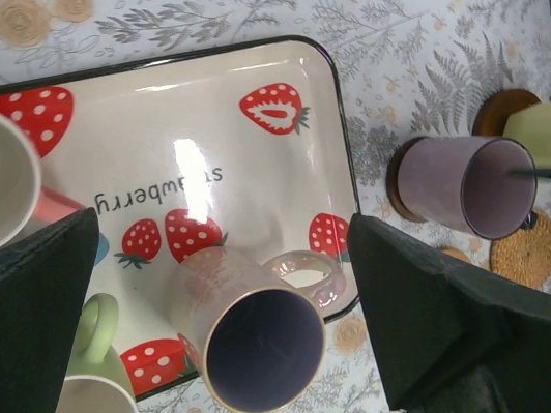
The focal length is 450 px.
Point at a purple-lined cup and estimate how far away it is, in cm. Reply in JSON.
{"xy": [491, 205], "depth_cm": 41.3}
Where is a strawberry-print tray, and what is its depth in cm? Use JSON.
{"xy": [190, 141], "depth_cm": 37.5}
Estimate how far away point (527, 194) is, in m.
0.40
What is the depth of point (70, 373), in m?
0.26
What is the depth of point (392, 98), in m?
0.45
